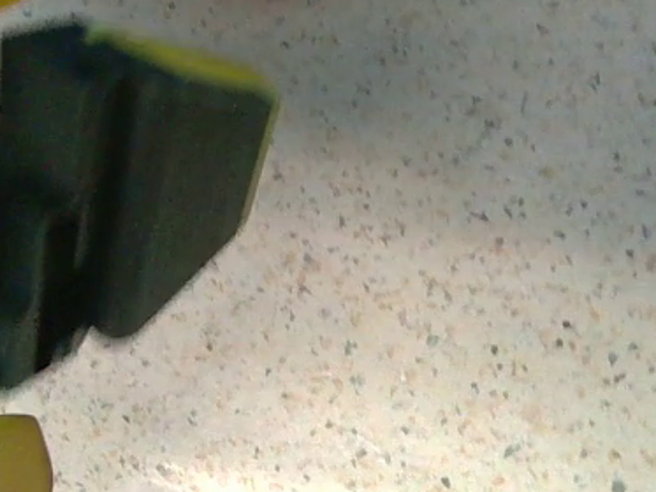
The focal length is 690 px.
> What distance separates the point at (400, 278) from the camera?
Roughly 20.3 centimetres
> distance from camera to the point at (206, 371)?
Roughly 22.8 centimetres
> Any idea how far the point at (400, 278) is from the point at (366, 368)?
Roughly 2.9 centimetres
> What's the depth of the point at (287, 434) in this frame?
Roughly 21.7 centimetres
